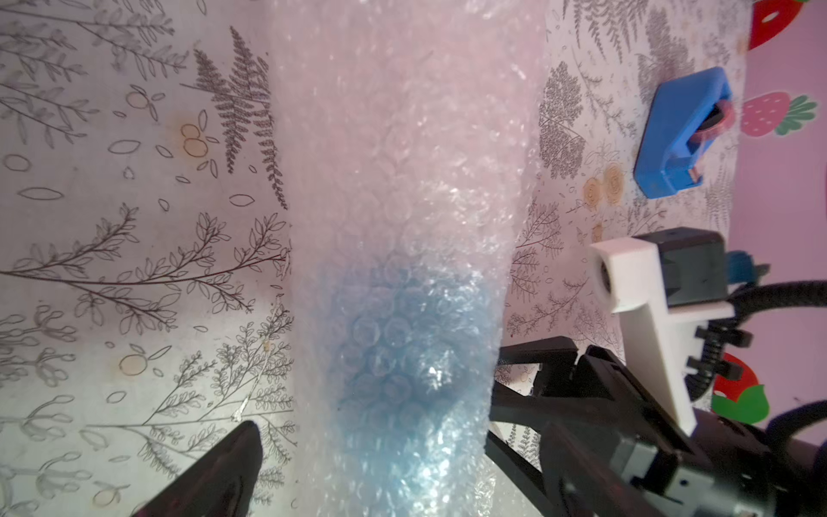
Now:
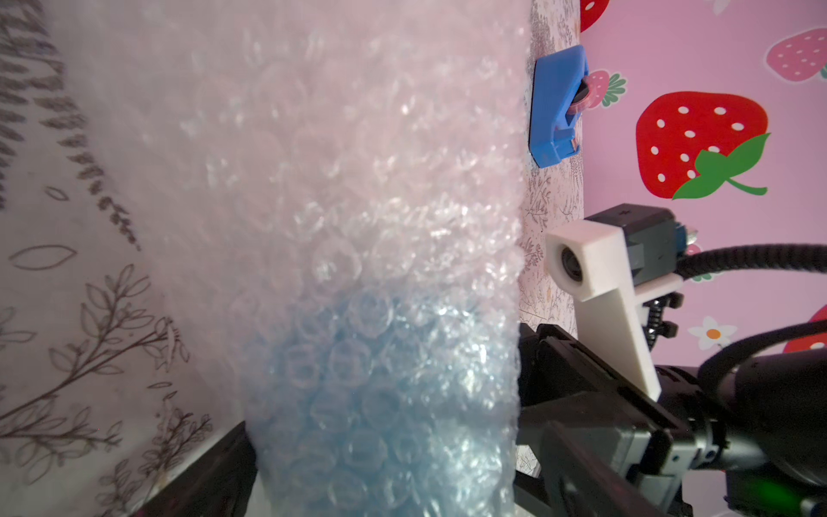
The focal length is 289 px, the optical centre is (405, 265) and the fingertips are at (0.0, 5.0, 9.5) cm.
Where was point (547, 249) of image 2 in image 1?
[595, 265]
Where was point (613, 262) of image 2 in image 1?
[643, 276]
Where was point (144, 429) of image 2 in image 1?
[264, 309]
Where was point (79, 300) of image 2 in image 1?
[251, 226]
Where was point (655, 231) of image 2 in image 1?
[697, 253]
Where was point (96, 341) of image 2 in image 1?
[253, 250]
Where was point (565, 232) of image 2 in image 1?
[603, 245]
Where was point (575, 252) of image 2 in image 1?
[605, 262]
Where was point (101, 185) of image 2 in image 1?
[271, 167]
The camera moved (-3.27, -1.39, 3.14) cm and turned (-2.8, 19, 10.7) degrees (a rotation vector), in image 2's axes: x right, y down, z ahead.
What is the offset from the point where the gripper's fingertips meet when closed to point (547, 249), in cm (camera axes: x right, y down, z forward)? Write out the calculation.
In image 1: (595, 265)
Lens distortion: small
With the camera's turn undone = (595, 265) rotated by (2.8, -19, -10.7) degrees = (476, 229)
Disparity in x = 476 - 547 = -71 px
Pixels from centre = 476 - 405 = 71 px
Depth = (focal length * move right - pixels from centre * move ahead) / disparity = (289 * (-3.27) - 71 * 3.14) / (-71) = (-945.03 - 222.94) / (-71) = -1167.97 / (-71) = 16.5 cm
Right of the camera = (x - centre x) * depth / focal length = (547 - 405) * 16.5 / 289 = 8.1 cm
Down from the camera = (y - centre y) * depth / focal length = (249 - 265) * 16.5 / 289 = -0.9 cm
Offset = (right, down, depth) - fingertips = (8.1, -0.9, 16.5) - (0.0, 5.0, 9.5) = (8.1, -5.9, 7.0) cm
Would closing now pinch that exact spot? no
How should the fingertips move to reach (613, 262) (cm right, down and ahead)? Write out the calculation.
In image 1: (643, 276)
Lens distortion: small
With the camera's turn undone = (643, 276) rotated by (2.8, -19, -10.7) degrees = (511, 232)
Disparity in x = 511 - 613 = -102 px
Pixels from centre = 511 - 405 = 106 px
Depth = (focal length * move right - pixels from centre * move ahead) / disparity = (289 * (-3.27) - 106 * 3.14) / (-102) = (-945.03 - 332.84) / (-102) = -1277.87 / (-102) = 12.5 cm
Right of the camera = (x - centre x) * depth / focal length = (613 - 405) * 12.5 / 289 = 9.0 cm
Down from the camera = (y - centre y) * depth / focal length = (262 - 265) * 12.5 / 289 = -0.1 cm
Offset = (right, down, depth) - fingertips = (9.0, -0.1, 12.5) - (0.0, 5.0, 9.5) = (9.0, -5.1, 3.0) cm
Would closing now pinch that exact spot? no
